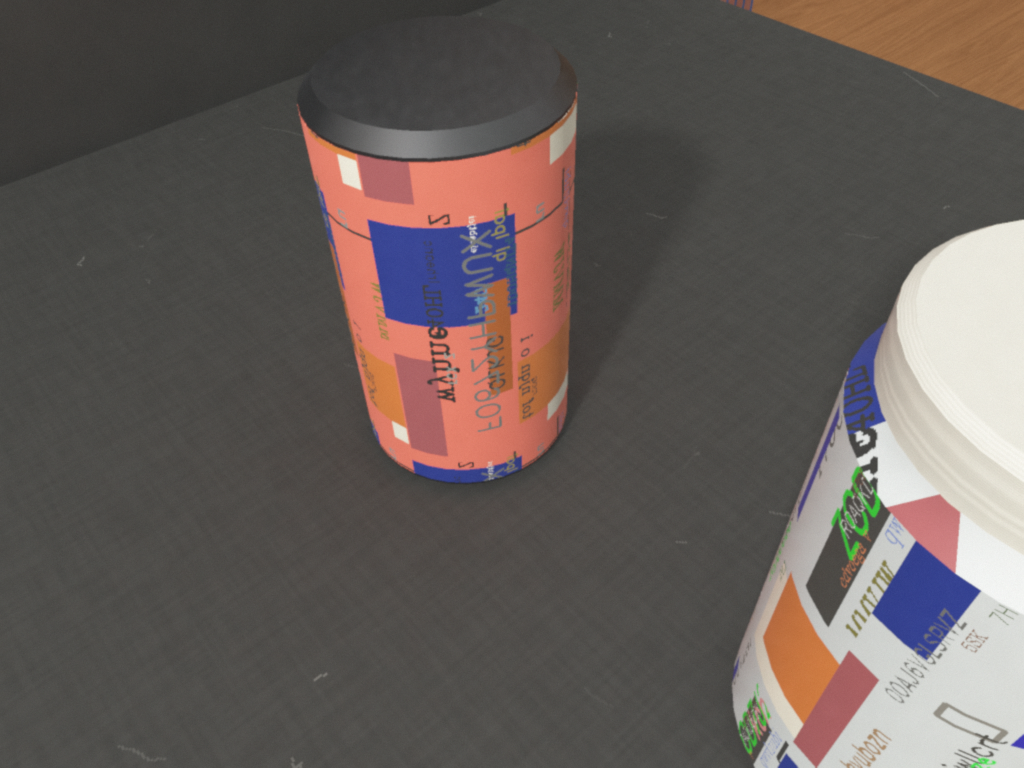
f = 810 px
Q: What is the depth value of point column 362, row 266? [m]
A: approximately 0.199 metres
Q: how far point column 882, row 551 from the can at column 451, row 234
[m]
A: approximately 0.110 metres
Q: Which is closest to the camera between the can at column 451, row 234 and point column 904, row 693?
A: point column 904, row 693
